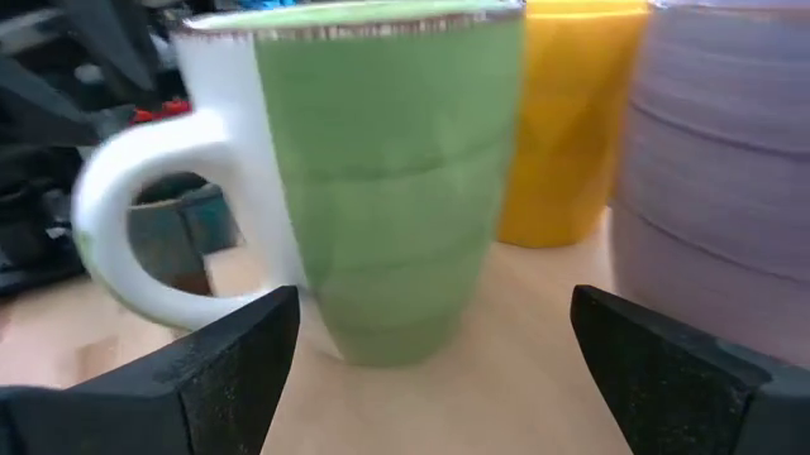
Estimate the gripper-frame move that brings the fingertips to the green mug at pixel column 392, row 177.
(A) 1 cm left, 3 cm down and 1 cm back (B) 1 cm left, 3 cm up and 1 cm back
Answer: (B)
